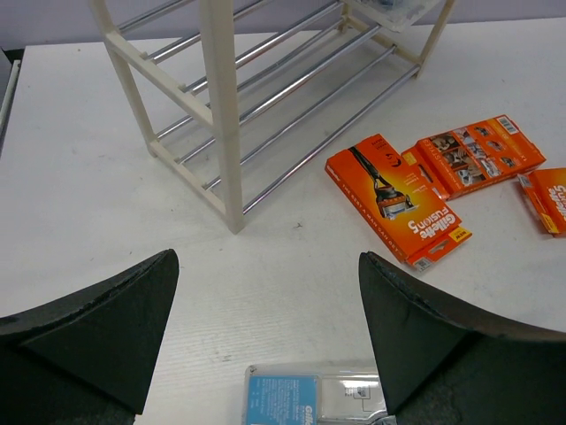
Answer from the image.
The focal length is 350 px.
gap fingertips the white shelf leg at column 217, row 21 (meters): 0.142
